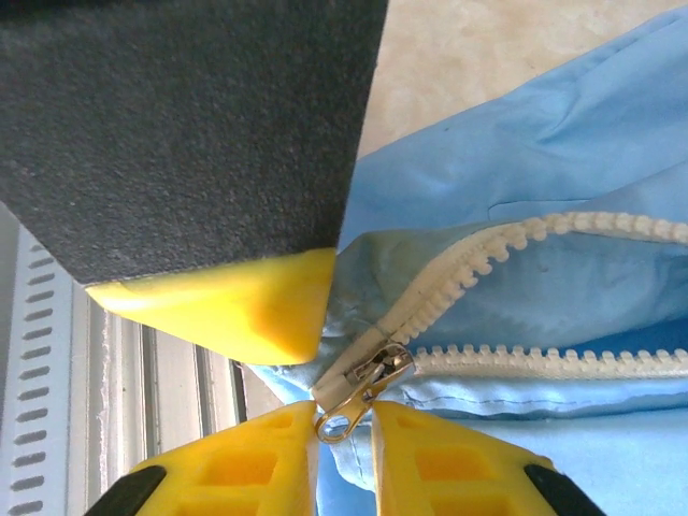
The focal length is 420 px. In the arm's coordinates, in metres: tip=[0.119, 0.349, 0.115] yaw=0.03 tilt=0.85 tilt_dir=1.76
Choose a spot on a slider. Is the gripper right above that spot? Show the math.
Slider: at (370, 370)
Where the gripper would land: (349, 422)
Gap right in the image ≈ 0.005 m
Gap up in the image ≈ 0.012 m
Image right, in the arm's axes = (cos(yaw), sin(yaw)) = (cos(0.03), sin(0.03)) = (1.000, 0.030)
Image up, in the arm's axes = (-sin(yaw), cos(yaw)) = (-0.030, 1.000)
Move = gap right × image right + gap up × image up = 0.005 × (1.000, 0.030) + 0.012 × (-0.030, 1.000) = (0.005, 0.012) m
Target = tip + move = (0.119, 0.349) + (0.005, 0.012) = (0.124, 0.361) m
Length of the move = √(0.005² + 0.012²) = 0.013 m
Lined up (within 0.02 m)? 0.013 < 0.02, so yes
